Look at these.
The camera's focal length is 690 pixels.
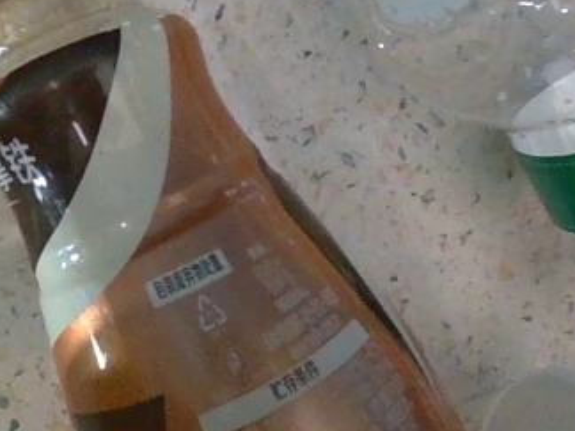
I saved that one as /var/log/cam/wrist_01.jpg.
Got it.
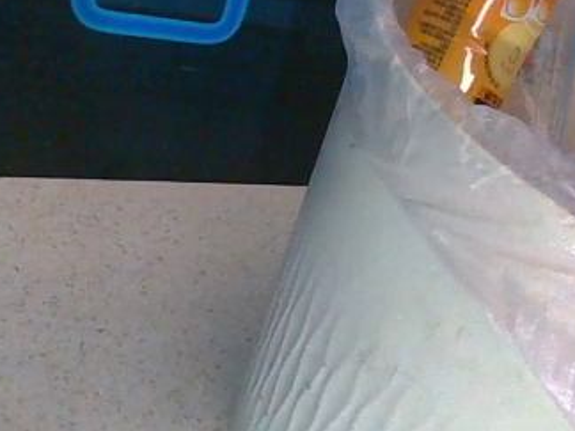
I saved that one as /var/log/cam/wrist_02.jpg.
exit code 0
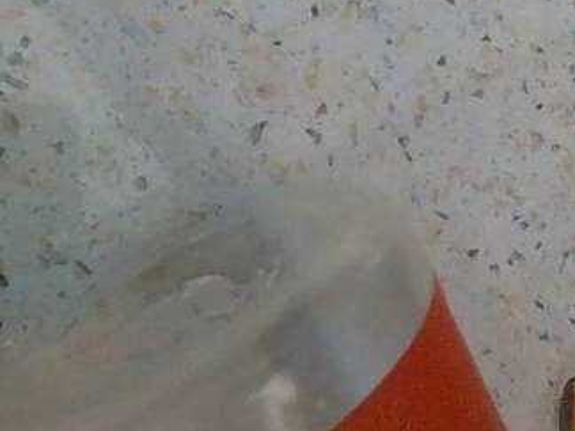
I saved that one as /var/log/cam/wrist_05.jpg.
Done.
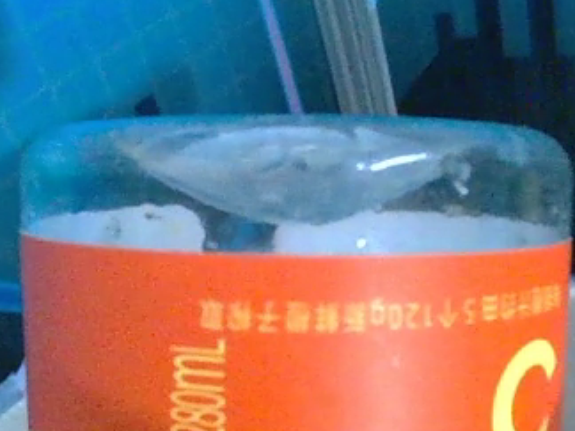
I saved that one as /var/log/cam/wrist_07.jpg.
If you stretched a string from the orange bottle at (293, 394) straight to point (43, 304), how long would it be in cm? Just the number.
2.6

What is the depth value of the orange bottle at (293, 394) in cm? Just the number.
5.6

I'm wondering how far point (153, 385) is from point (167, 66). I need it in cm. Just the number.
45.3

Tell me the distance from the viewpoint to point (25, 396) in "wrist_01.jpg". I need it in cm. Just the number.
12.4

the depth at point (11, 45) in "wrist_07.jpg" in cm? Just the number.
39.7

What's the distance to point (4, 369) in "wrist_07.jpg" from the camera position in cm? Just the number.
41.5

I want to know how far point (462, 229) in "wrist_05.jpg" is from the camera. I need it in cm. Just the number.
13.4

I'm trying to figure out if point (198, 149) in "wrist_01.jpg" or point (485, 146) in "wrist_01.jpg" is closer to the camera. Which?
point (198, 149) in "wrist_01.jpg"

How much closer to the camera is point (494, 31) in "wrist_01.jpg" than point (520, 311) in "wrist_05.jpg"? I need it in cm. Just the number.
2.9

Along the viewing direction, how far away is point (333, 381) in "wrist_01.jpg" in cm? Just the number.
8.9

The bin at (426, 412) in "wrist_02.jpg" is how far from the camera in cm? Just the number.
27.8

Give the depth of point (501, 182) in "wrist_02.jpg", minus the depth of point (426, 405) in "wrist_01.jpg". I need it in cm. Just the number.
11.9

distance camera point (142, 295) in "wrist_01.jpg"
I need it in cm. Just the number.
8.8

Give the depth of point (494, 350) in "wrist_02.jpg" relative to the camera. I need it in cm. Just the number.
24.1

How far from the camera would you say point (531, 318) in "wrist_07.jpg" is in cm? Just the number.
6.4

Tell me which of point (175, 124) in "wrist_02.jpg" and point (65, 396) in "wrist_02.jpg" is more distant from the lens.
point (175, 124) in "wrist_02.jpg"

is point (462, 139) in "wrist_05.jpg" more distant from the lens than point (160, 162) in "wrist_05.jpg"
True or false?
true

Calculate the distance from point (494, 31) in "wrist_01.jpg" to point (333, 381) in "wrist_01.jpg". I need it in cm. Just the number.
6.2

